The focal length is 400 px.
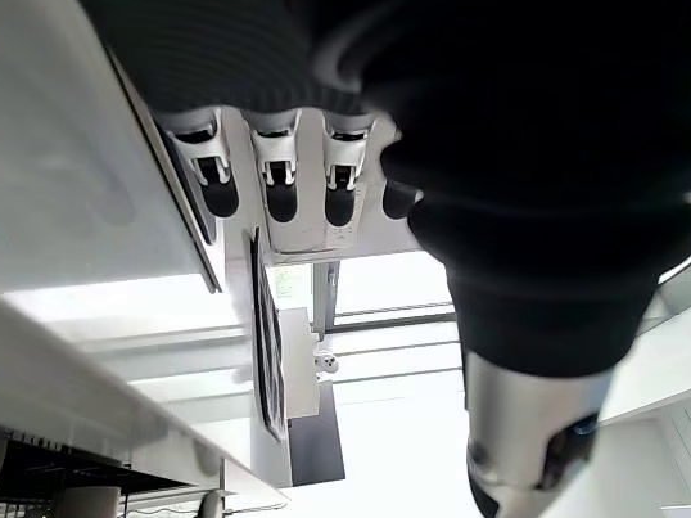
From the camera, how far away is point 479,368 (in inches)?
3.05

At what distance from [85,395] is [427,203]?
4.05 inches

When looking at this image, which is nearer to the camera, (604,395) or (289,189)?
(604,395)

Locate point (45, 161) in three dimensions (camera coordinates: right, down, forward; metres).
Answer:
(-0.058, -0.019, 0.080)

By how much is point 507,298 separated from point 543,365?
1.4cm

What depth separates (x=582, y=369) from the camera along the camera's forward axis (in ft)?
0.221

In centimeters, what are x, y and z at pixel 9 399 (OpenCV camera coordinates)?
(-8.3, 3.5, 9.6)

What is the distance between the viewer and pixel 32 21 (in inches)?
2.92

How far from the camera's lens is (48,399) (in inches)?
3.97

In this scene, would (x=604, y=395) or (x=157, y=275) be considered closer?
(x=604, y=395)

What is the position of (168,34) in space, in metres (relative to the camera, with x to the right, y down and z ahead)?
(-0.028, -0.035, 0.067)

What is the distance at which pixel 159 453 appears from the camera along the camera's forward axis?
0.543 ft

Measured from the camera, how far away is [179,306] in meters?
0.158

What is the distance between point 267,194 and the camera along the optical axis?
0.170 meters

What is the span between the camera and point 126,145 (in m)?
0.115

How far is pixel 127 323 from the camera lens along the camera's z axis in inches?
4.56

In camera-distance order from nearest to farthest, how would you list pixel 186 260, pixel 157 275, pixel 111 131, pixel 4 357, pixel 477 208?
pixel 477 208, pixel 4 357, pixel 111 131, pixel 157 275, pixel 186 260

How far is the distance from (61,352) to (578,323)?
10.5 centimetres

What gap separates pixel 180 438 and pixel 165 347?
0.166 ft

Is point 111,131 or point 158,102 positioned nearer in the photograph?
point 158,102

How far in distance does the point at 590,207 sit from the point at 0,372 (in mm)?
120

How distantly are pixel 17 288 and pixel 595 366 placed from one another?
0.105m

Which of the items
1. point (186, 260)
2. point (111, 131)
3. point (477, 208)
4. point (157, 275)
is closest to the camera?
point (477, 208)
